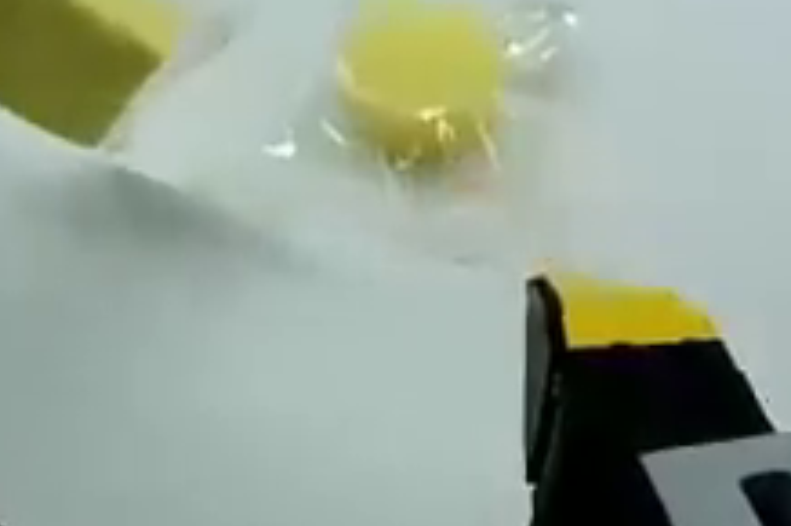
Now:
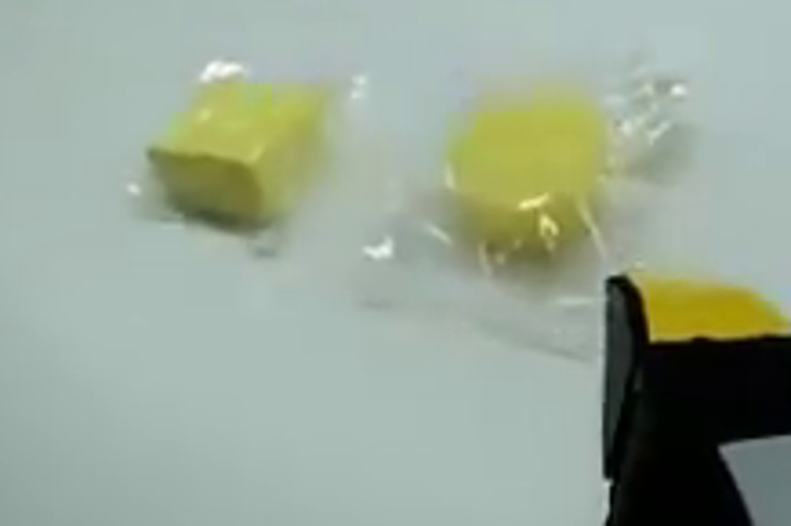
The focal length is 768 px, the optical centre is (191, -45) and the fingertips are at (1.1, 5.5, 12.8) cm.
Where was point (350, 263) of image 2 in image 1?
[250, 159]
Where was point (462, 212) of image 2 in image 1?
[362, 118]
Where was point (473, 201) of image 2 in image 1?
[373, 109]
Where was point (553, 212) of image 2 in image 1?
[450, 121]
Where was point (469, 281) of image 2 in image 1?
[371, 185]
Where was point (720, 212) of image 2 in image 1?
[611, 138]
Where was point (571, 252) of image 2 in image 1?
[467, 162]
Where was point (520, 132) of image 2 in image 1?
[418, 46]
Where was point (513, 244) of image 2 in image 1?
[412, 152]
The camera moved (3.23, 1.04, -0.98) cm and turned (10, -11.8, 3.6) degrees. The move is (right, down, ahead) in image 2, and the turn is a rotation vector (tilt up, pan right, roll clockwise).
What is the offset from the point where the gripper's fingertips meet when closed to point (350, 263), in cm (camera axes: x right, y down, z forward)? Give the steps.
Match in image 1: (250, 159)
Lens distortion: too large to triangulate
Depth ~ 34.0 cm
Right of the camera ~ 7.6 cm
Down from the camera ~ 14.7 cm
From the fingertips = (right, down, depth) - fingertips = (7.6, 14.7, 34.0) - (1.1, 5.5, 12.8) = (6.5, 9.2, 21.2) cm
Between the fingers? no
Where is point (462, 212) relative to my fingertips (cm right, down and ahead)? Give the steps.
Match in image 1: (362, 118)
Lens distortion: too large to triangulate
Depth ~ 31.2 cm
Right of the camera ~ 12.0 cm
Down from the camera ~ 11.4 cm
From the fingertips = (right, down, depth) - fingertips = (12.0, 11.4, 31.2) - (1.1, 5.5, 12.8) = (10.9, 5.9, 18.4) cm
Between the fingers? no
